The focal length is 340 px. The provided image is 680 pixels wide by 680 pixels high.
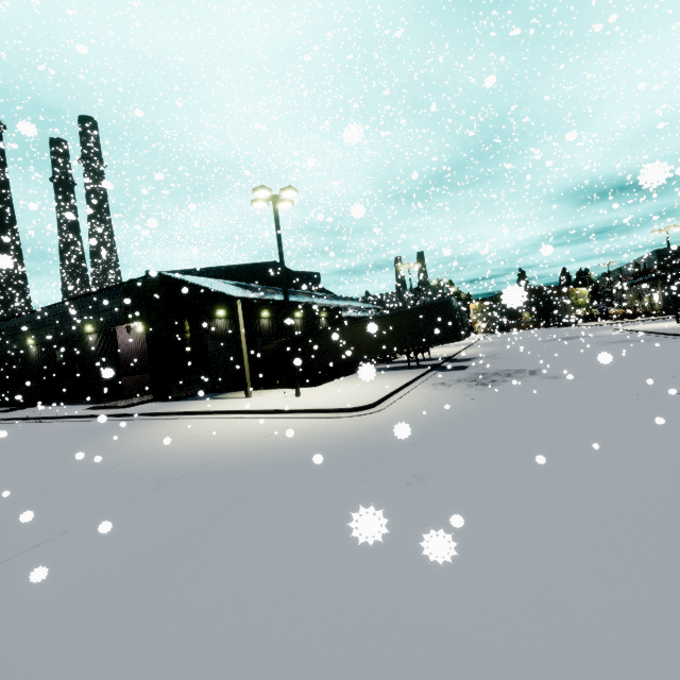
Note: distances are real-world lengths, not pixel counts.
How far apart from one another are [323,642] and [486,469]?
444 centimetres

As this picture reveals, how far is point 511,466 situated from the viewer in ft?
21.0

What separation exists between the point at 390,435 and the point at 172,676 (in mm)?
6987

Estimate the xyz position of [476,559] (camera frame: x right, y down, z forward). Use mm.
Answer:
(1603, 2576, 3992)

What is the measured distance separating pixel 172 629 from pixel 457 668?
9.17 feet

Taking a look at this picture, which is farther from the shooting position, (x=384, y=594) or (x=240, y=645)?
(x=384, y=594)

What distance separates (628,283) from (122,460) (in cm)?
8468

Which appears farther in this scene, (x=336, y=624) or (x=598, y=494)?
(x=598, y=494)

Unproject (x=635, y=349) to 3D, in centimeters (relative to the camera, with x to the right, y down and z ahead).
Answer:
(1839, 56, 2112)

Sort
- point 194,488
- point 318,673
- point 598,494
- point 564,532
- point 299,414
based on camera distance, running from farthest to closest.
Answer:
point 299,414
point 194,488
point 598,494
point 564,532
point 318,673

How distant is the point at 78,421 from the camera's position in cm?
1889

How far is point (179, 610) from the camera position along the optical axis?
3.76m

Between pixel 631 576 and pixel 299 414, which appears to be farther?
pixel 299 414

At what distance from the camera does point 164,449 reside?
10695 millimetres

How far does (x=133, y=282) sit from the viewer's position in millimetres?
21812

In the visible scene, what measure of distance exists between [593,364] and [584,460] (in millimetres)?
13504

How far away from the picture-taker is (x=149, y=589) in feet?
13.7

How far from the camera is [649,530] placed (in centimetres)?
415

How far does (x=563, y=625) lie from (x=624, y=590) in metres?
0.84

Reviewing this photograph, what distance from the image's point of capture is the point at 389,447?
8320 mm

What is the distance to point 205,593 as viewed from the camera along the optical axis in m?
3.97

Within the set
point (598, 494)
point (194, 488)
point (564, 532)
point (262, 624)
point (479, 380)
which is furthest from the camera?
point (479, 380)

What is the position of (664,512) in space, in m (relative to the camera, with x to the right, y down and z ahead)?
(4.27, 2.27, 4.47)
